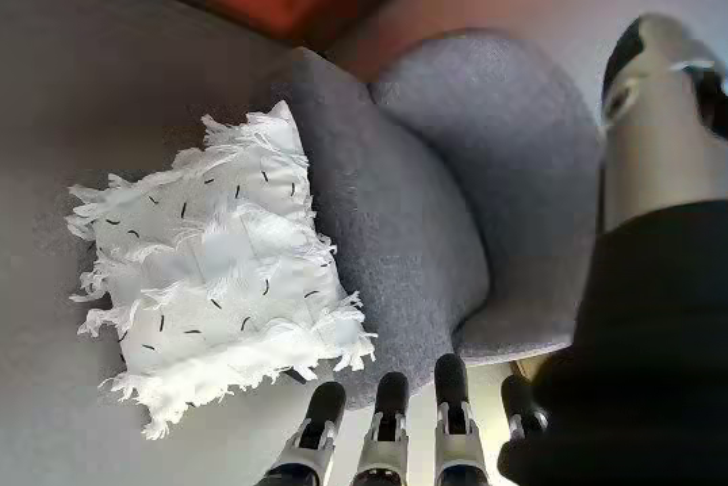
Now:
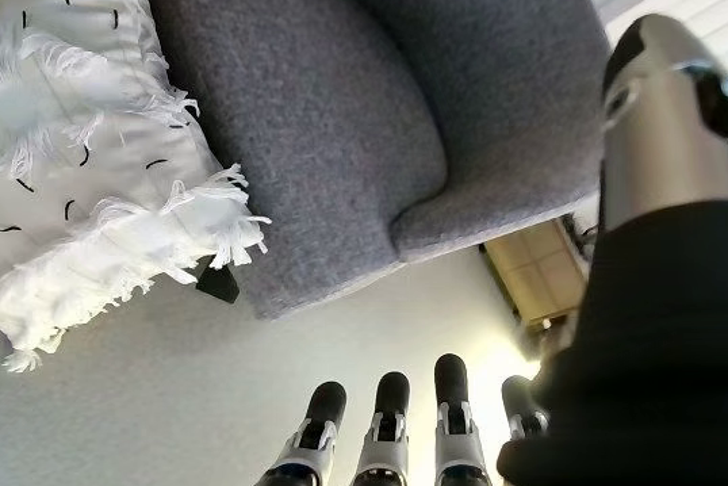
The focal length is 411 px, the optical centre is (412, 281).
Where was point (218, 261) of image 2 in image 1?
[340, 366]
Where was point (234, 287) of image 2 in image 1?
hidden
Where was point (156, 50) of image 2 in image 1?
[311, 207]
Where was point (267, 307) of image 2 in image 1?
[357, 400]
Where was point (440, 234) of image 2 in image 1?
[498, 349]
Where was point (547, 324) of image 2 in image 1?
hidden
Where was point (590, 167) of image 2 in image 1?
hidden
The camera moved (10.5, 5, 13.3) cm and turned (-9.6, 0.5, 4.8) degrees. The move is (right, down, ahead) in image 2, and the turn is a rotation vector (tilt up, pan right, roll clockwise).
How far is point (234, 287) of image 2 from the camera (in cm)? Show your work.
Match in image 1: hidden, so can't triangulate
Depth: about 72.2 cm
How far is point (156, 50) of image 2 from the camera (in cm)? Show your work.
Match in image 1: (311, 207)
Lens distortion: small
With the camera's turn undone = (311, 207) rotated by (9.6, -0.5, -4.8) degrees = (294, 142)
Disparity in x = 294 - 156 = 138 px
Pixels from centre = 294 - 412 = -118 px
Depth = (focal length * move right - pixels from centre * move ahead) / disparity = (411 * 10.5 - (-118) * 13.3) / 138 = (4315.5 - (-1569.4)) / 138 = 5884.9 / 138 = 42.6 cm
